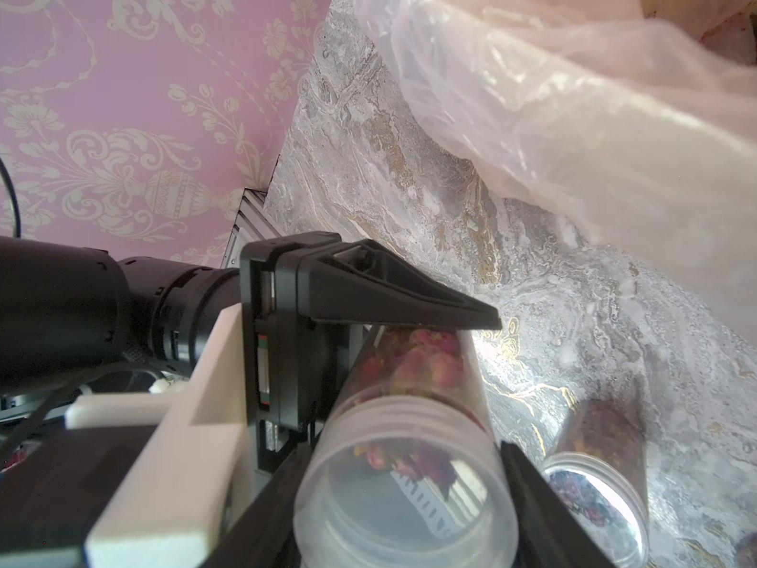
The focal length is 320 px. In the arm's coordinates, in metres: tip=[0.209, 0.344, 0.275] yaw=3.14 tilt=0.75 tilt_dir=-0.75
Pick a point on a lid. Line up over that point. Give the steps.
Lid: at (590, 486)
Where the gripper would land: (555, 342)
Error right in the image ≈ 0.037 m
Error up in the image ≈ -0.063 m
Image right, in the arm's axes = (cos(yaw), sin(yaw)) = (cos(3.14), sin(3.14)) = (-1.000, 0.002)
Image up, in the arm's axes = (-sin(yaw), cos(yaw)) = (-0.002, -1.000)
Move = error right × image right + error up × image up = 0.037 × (-1.000, 0.002) + (-0.063) × (-0.002, -1.000) = (-0.037, 0.063) m
Target = tip + move = (0.209, 0.344) + (-0.037, 0.063) = (0.172, 0.407) m
Distance to move = √((-0.037)² + 0.063²) = 0.073 m
Lined up already (within 0.02 m)? 0.073 ≥ 0.02, so no
